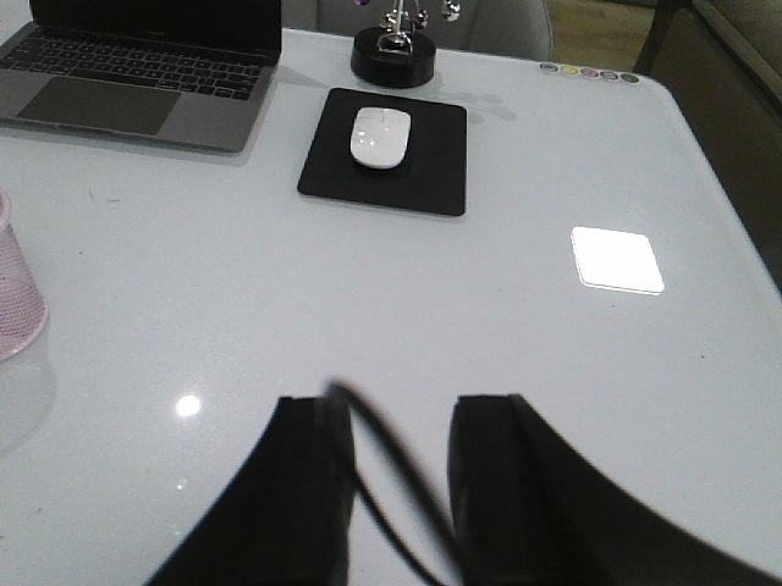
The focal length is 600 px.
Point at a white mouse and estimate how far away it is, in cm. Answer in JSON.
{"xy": [380, 136], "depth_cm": 61.6}
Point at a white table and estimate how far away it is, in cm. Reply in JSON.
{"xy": [403, 307], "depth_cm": 48.6}
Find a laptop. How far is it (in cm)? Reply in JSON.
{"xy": [141, 73], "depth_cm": 67.1}
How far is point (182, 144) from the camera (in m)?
0.60
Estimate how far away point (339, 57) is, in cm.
77.0
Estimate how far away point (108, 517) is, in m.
0.35
